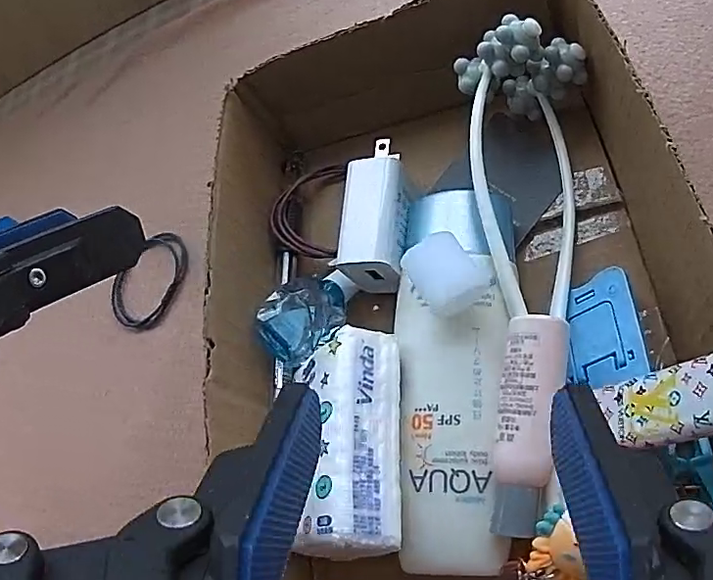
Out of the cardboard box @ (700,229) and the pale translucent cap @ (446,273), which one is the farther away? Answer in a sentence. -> In this photo, of the cardboard box @ (700,229) and the pale translucent cap @ (446,273), the more distant one is the pale translucent cap.
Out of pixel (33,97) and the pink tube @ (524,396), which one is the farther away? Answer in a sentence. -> In this photo, of pixel (33,97) and the pink tube @ (524,396), the more distant one is pixel (33,97).
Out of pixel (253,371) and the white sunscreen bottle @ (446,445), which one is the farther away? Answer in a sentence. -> In this photo, of pixel (253,371) and the white sunscreen bottle @ (446,445), the more distant one is pixel (253,371).
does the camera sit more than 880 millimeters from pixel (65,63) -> no
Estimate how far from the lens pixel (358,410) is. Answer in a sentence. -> The camera sees pixel (358,410) at a depth of 19.0 centimeters.
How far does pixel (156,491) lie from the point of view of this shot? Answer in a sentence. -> From the lens, pixel (156,491) is about 27.2 centimeters away.
